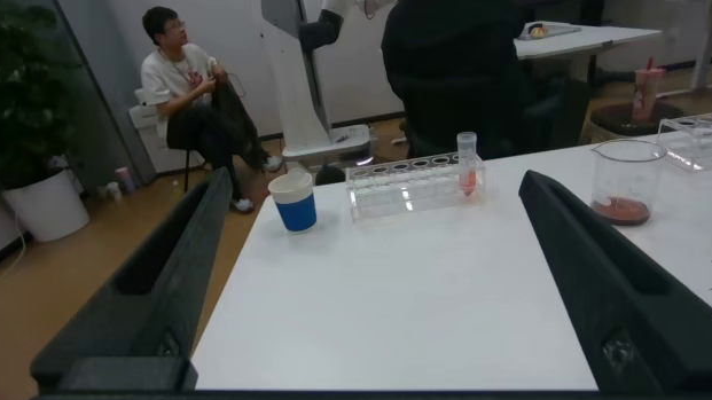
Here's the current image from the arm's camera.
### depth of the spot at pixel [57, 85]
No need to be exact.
The range from the camera to the spot at pixel [57, 85] is 231 cm.

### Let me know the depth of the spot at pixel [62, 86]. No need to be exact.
The camera is separated from the spot at pixel [62, 86] by 235 cm.

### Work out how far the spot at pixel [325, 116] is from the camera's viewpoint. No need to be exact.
From the viewpoint of this photo, the spot at pixel [325, 116] is 224 cm away.

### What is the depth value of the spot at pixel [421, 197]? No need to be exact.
From the viewpoint of this photo, the spot at pixel [421, 197] is 66 cm away.

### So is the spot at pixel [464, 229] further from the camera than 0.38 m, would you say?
Yes.

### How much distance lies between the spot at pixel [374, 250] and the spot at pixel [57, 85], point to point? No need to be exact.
Going straight from the spot at pixel [374, 250] to the spot at pixel [57, 85] covers 273 cm.

